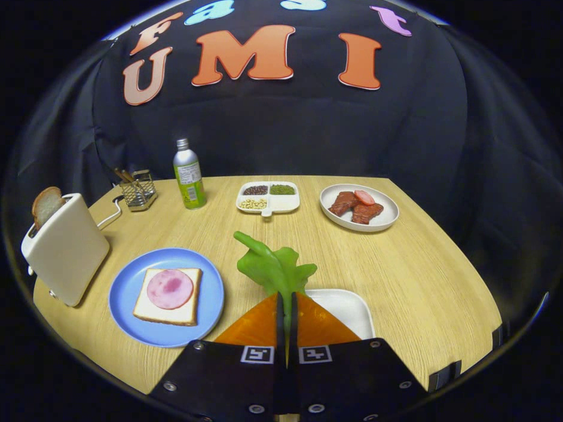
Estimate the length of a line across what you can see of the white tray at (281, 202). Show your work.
Actual size ~ 16.3 cm
Edge pixels: (236, 199), (299, 199)
Size in the image = 299 - 236 = 63 px
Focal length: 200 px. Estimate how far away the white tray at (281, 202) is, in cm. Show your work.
Distance = focal length * actual size / size in the image = 200 * 16.3 / 63 = 51.7 cm
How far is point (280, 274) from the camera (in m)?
0.161
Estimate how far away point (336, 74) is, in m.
0.478
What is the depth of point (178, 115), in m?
0.578
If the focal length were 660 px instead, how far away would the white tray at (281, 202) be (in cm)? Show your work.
Distance = focal length * actual size / size in the image = 660 * 16.3 / 63 = 170.8 cm
